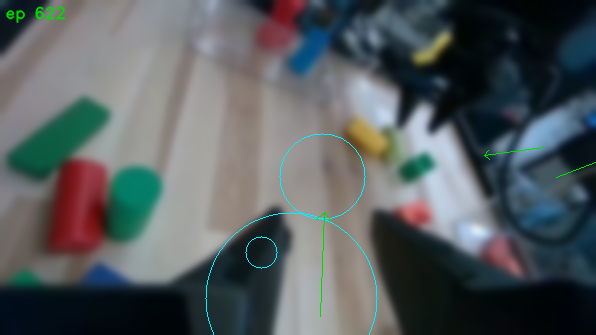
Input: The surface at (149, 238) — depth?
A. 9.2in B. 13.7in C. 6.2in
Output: A
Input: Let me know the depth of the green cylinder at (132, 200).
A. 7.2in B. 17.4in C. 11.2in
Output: A
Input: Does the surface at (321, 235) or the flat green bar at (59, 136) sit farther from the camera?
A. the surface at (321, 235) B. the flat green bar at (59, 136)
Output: A
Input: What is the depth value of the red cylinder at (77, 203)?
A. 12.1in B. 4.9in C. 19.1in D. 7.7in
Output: D
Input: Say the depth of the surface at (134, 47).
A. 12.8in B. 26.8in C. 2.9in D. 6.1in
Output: A
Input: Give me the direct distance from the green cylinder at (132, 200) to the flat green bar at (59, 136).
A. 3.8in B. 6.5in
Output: A
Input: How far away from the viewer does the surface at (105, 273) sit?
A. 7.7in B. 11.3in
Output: A
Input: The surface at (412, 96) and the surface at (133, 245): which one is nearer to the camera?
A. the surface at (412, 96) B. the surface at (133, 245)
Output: B
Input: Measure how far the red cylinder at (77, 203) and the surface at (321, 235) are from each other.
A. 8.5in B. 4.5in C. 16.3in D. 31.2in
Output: A
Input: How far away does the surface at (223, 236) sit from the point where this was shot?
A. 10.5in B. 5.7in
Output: A
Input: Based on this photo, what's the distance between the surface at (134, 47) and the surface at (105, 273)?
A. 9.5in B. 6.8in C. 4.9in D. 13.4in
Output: A
